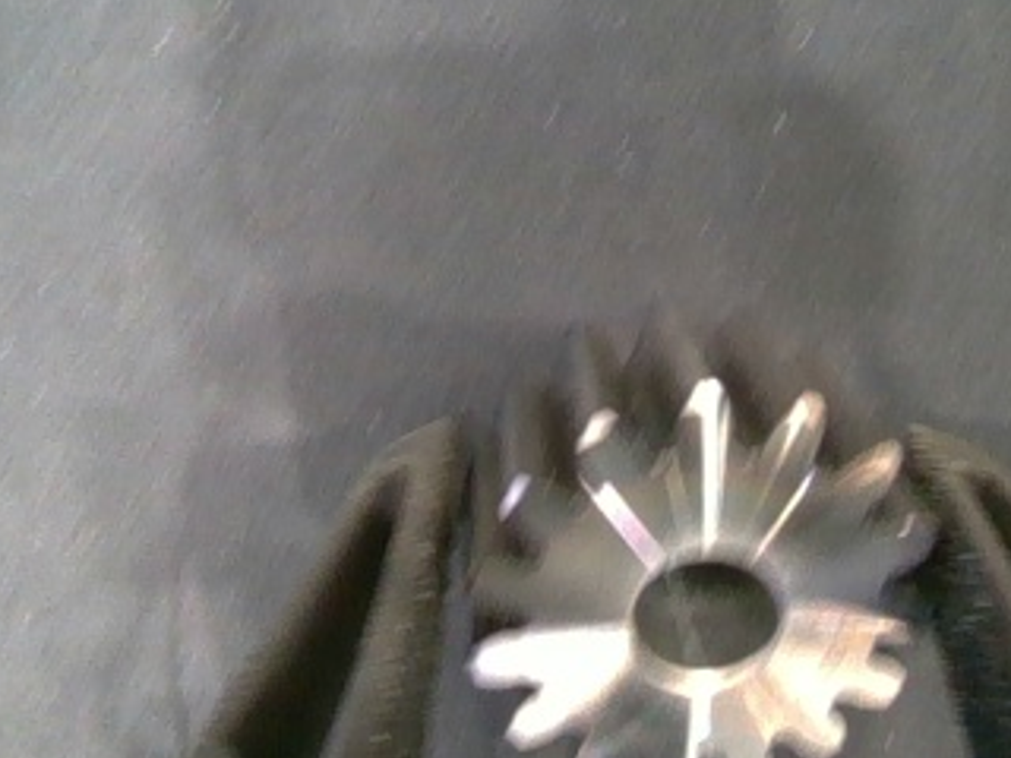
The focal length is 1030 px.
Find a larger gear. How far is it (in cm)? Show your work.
Position in the image: (706, 633)
Endpoints: (526, 559), (900, 621)
Apparent size = sqrt((900 - 526)^2 + (621 - 559)^2) = 379 px
Real size ≈ 3.8 cm
Depth = focal length * real size / apparent size = 1030 * 3.8 / 379 = 10.3 cm
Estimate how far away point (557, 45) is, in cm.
10.7
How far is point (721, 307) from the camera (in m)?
0.121
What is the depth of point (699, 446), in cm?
9.3
